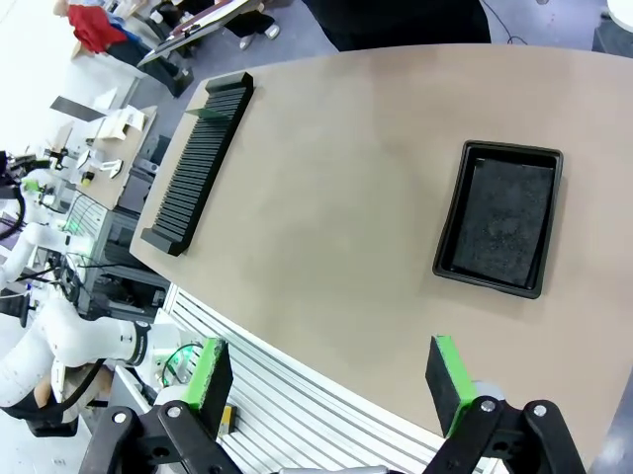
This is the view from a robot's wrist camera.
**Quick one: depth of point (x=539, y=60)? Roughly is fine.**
It's 17 inches away.

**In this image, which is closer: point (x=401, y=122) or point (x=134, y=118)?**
Closer: point (x=401, y=122)

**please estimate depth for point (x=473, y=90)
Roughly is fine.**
About 19 inches.

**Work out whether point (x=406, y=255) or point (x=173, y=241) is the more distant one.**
That's point (x=173, y=241).

